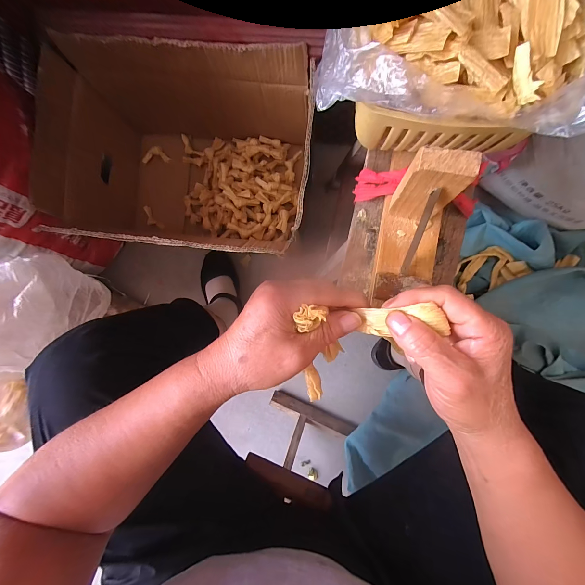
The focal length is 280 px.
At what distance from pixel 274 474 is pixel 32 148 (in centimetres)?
63.0

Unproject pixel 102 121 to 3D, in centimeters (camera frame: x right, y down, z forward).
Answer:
(-38.2, -34.4, 56.3)

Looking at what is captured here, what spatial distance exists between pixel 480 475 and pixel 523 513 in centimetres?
3.0

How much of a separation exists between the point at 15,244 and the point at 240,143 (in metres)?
0.474

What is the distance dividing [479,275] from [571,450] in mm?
462

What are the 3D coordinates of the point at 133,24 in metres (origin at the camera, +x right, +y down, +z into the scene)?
(-0.249, -0.421, 0.439)

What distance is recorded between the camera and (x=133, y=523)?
0.908 feet

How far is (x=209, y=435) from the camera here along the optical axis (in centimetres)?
37.5

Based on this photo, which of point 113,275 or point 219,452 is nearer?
point 219,452

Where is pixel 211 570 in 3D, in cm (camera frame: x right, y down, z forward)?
(-6.7, 23.0, 23.1)

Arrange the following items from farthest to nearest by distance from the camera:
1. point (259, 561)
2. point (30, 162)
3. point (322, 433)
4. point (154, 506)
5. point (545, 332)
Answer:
1. point (322, 433)
2. point (545, 332)
3. point (30, 162)
4. point (154, 506)
5. point (259, 561)

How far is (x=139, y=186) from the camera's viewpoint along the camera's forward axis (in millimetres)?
676

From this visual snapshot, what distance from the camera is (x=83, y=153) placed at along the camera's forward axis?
53.8 cm

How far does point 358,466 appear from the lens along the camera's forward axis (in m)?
0.559

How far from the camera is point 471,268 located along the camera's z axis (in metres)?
0.618

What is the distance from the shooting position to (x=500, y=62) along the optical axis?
22.0 cm

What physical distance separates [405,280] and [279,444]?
56.7 cm

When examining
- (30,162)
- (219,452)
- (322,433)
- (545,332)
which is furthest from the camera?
(322,433)

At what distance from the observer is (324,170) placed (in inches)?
26.21

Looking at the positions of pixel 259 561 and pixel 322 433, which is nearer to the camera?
pixel 259 561

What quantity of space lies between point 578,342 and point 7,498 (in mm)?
831

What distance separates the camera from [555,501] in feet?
0.621

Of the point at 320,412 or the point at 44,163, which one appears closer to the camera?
the point at 44,163
